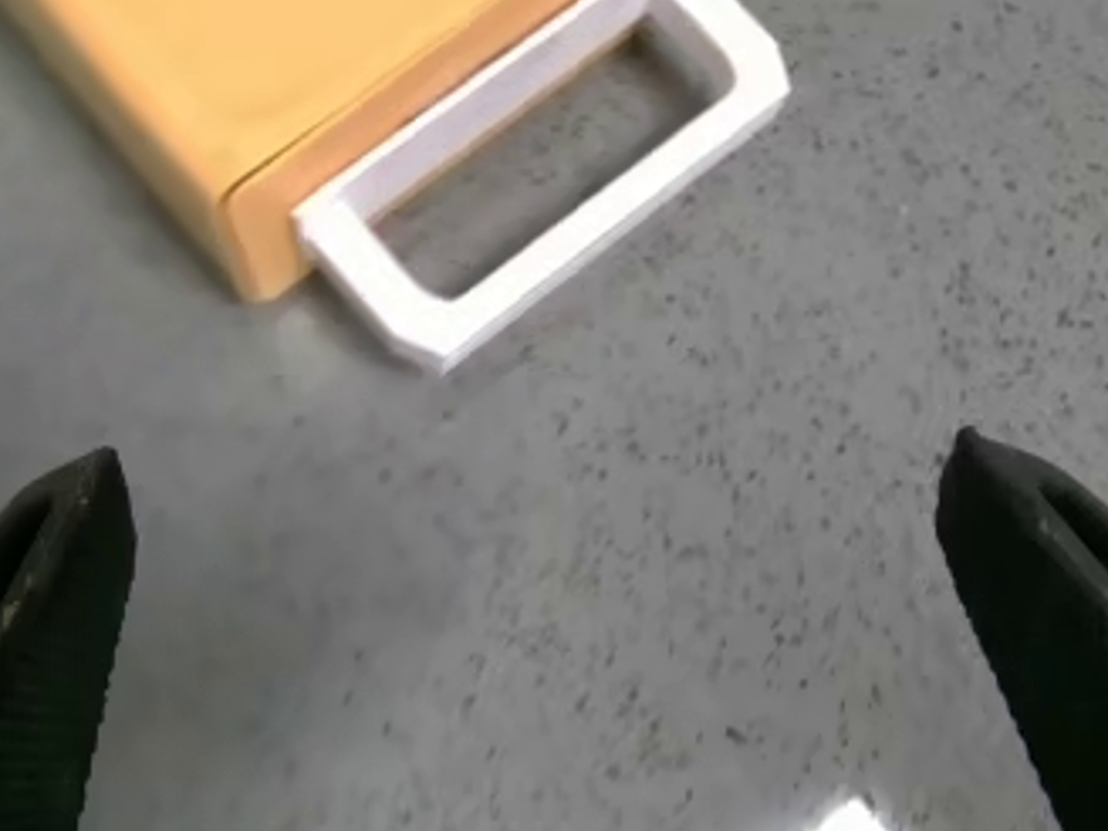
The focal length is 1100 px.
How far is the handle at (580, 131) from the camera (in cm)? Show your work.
Real size ≈ 14.7 cm
Edges: (352, 303), (741, 11)
Apparent size = √((741 − 352)² + (303 − 11)²) = 486 px
Distance from the camera = focal length × real size ÷ apparent size = 1100 × 14.7 ÷ 486 = 33.3 cm
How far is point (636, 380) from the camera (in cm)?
34.5
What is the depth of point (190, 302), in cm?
34.8
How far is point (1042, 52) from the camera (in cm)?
36.9
